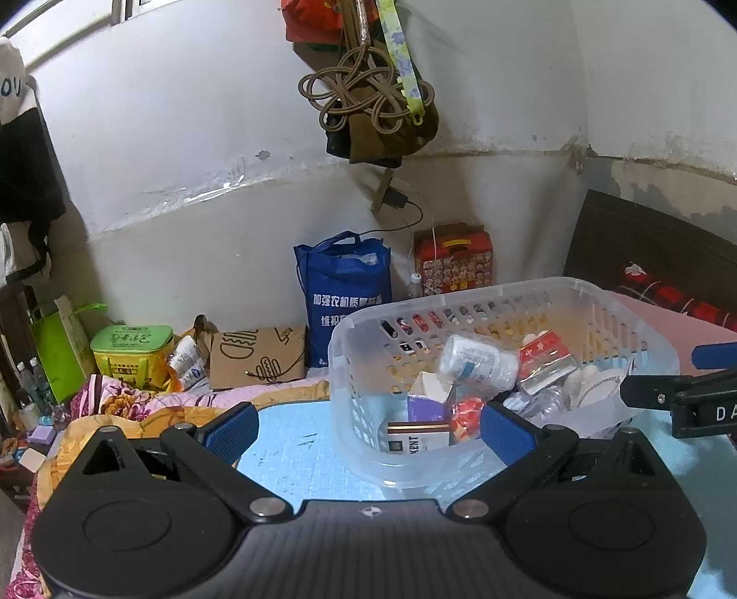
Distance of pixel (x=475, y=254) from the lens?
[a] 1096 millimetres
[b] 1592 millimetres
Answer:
[a]
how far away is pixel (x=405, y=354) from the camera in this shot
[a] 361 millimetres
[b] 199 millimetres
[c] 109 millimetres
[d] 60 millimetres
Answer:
[a]
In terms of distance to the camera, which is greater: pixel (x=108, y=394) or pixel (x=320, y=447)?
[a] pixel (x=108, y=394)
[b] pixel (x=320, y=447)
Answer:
[a]
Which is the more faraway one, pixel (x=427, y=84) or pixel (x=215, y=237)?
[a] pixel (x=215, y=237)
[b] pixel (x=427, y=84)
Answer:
[a]
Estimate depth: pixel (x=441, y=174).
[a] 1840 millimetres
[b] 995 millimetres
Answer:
[b]
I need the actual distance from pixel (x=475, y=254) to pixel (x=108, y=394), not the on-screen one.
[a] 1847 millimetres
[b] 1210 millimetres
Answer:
[b]
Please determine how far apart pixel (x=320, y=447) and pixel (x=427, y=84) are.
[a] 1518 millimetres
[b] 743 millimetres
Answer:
[b]
